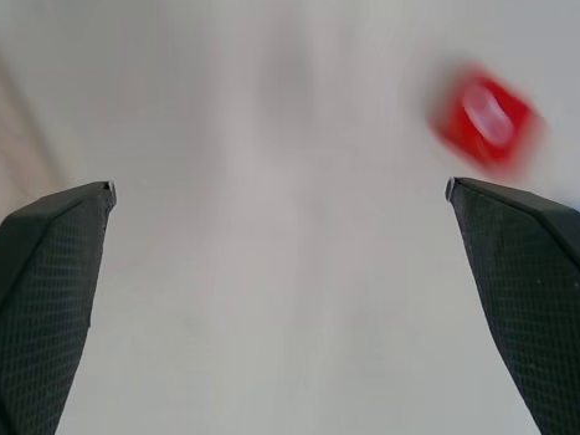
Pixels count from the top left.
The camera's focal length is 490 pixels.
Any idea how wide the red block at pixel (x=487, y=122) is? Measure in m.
About 0.034 meters, judging by the image.
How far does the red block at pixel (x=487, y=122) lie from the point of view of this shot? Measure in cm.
That's 18.8 centimeters.
